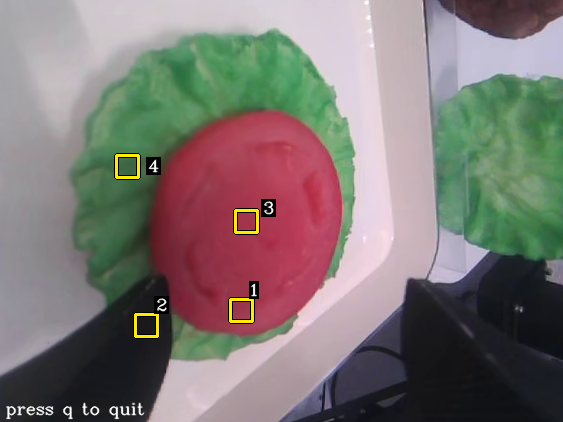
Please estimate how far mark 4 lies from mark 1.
59 mm
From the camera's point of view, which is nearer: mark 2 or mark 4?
Mark 2
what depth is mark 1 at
150 mm
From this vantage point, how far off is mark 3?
143 mm
